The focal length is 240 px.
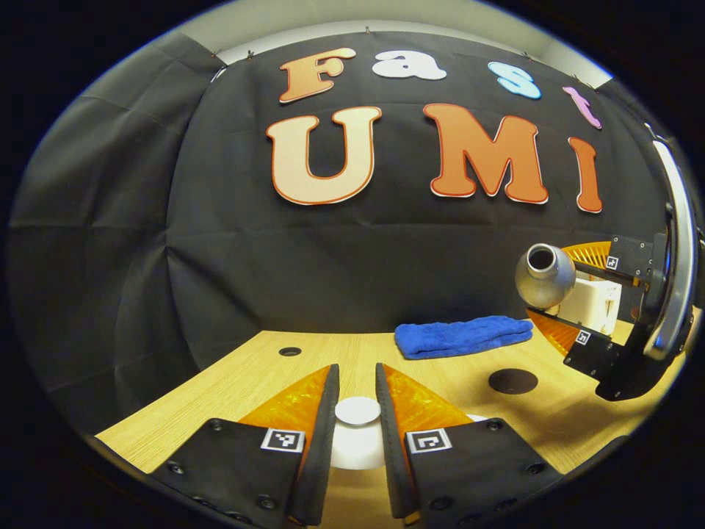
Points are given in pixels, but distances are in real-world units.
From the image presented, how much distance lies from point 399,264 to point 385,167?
280 millimetres

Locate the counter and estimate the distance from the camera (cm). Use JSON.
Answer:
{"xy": [250, 381], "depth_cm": 35.8}

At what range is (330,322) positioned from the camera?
25.17 inches

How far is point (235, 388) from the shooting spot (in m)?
0.325

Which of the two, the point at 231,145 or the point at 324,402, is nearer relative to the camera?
the point at 324,402

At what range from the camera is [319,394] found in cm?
9.9

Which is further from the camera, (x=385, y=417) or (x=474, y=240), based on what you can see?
(x=474, y=240)

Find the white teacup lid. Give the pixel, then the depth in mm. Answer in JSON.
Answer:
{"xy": [357, 411], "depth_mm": 86}

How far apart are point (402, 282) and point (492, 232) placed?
0.954ft

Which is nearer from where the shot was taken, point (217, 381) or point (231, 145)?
point (217, 381)

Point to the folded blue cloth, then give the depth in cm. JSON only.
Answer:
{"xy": [462, 335], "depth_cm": 50.8}

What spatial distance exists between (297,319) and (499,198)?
680mm

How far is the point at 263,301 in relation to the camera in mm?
629

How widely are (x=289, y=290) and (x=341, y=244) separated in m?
0.203

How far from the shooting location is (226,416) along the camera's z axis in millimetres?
235

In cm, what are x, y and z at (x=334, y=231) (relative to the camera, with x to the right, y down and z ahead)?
(-4.5, -9.3, 58.2)

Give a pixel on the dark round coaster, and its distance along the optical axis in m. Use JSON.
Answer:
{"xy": [512, 380], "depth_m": 0.307}

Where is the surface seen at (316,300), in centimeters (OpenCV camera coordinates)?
(-9.9, 11.0, 62.6)

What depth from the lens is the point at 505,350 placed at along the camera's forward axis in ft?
1.419

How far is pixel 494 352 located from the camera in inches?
17.33

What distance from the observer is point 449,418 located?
72 mm
